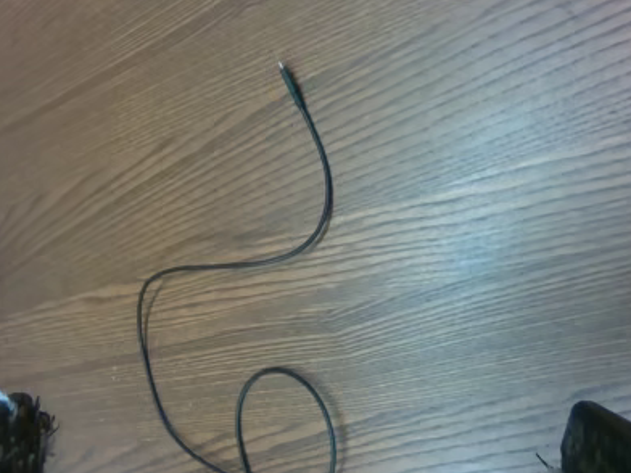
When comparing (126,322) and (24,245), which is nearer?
(126,322)

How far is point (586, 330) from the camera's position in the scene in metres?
0.362

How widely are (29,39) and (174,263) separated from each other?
0.311 m

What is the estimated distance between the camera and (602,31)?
350mm

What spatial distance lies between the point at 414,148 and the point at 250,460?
0.314 m

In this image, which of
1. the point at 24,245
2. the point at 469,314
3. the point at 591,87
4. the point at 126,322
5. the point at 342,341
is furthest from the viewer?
the point at 24,245

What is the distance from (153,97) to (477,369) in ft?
1.252

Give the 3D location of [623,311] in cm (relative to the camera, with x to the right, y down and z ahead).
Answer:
(20.8, 5.1, 35.2)

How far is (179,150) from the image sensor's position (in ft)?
1.625

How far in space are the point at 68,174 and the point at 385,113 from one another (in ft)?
1.153

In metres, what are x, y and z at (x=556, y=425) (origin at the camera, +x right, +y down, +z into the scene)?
(0.172, 0.135, 0.372)

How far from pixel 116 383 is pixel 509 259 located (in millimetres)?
405

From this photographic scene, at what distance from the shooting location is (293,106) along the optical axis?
446 mm

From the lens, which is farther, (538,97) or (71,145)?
(71,145)

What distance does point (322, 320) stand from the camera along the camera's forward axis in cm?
44.3

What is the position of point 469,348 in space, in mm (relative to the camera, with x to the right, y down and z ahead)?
(116, 84, 395)

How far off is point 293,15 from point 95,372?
410 millimetres

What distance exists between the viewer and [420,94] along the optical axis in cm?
40.2

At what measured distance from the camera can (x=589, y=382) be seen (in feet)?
1.189

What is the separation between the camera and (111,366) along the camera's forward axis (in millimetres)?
541

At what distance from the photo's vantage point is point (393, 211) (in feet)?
1.358

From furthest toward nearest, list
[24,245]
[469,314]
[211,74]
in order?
[24,245]
[211,74]
[469,314]

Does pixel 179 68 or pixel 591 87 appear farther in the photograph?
pixel 179 68
